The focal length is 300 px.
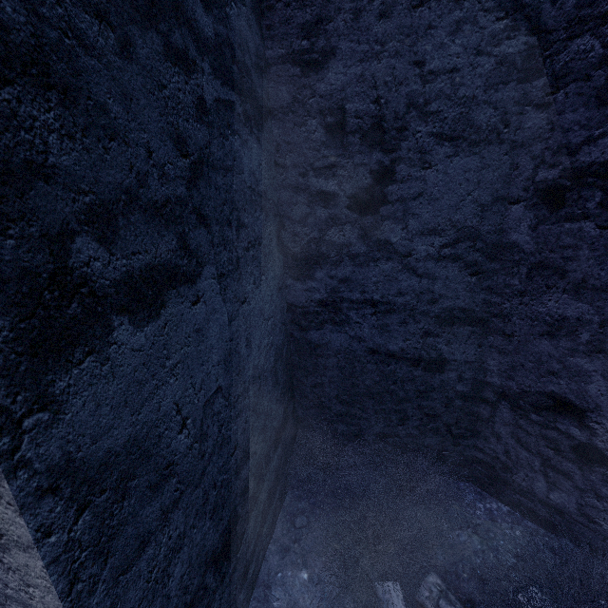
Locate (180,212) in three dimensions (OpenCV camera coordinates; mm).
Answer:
(-589, -439, 1456)

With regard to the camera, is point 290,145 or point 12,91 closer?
point 12,91

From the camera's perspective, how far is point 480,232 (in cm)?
250

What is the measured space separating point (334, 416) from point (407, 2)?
3.65 metres

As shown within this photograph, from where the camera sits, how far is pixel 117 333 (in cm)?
111

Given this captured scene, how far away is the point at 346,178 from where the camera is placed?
2.62 meters

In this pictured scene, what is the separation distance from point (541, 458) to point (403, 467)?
3.78 ft

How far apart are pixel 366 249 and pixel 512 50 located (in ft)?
5.49

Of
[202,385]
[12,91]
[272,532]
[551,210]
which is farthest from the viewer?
[272,532]

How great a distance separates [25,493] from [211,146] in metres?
1.67

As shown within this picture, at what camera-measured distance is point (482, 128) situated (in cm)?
229

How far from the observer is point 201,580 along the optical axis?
165cm

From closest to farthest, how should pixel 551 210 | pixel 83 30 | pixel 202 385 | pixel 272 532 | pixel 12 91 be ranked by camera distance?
pixel 12 91 < pixel 83 30 < pixel 202 385 < pixel 551 210 < pixel 272 532

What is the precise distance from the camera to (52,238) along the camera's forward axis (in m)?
0.89

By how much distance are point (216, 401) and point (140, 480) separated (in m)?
0.60

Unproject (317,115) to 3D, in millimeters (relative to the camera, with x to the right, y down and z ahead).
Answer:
(115, -1571, 2533)

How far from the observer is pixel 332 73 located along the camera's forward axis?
242 cm

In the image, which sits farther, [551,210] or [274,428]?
[274,428]

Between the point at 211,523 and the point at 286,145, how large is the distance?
2.83 meters

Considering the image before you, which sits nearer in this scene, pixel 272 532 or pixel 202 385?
pixel 202 385

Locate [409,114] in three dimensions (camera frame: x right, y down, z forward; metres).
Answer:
(0.83, -1.48, 2.37)

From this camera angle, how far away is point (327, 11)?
7.57 feet

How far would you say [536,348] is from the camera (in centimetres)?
244
